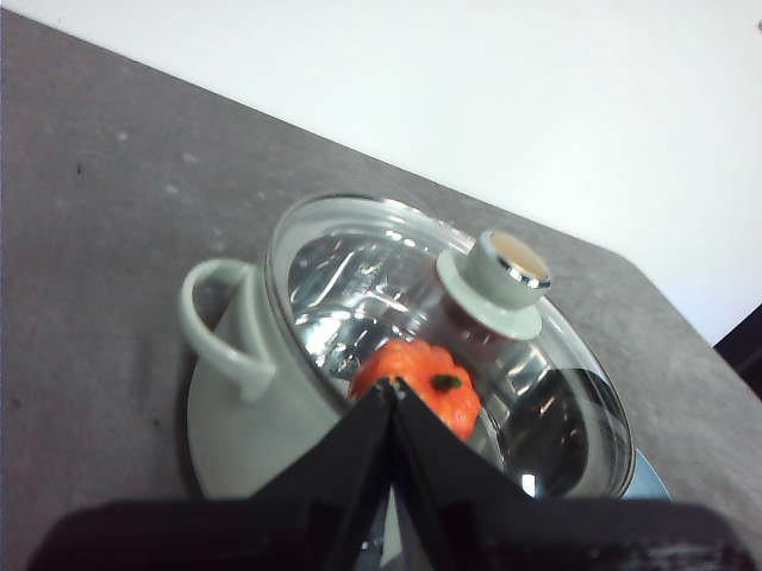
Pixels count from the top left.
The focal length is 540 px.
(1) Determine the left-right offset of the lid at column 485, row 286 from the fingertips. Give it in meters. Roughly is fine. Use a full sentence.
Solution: The arm's lateral step to align the jaws with the lid at column 485, row 286 is 0.05 meters to the right.
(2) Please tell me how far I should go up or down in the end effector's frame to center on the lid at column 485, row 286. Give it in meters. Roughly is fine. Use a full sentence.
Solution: The up/down move of the end effector in its own frame that lines it up with the lid at column 485, row 286 is 0.03 meters down.
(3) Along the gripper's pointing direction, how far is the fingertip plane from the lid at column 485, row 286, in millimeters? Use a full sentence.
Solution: The forward distance from the fingertips along the gripper's pointing direction to the lid at column 485, row 286 is 150 millimeters.
